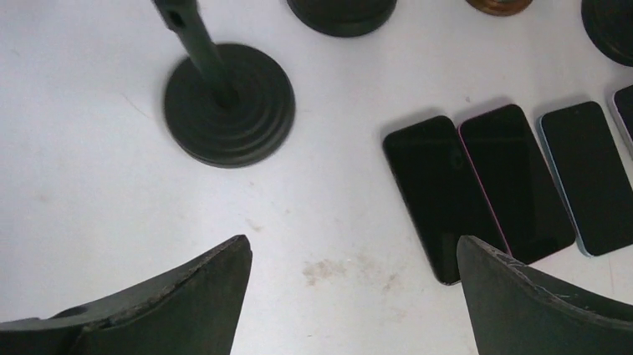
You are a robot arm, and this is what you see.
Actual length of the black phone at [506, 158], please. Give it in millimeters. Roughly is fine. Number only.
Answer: 145
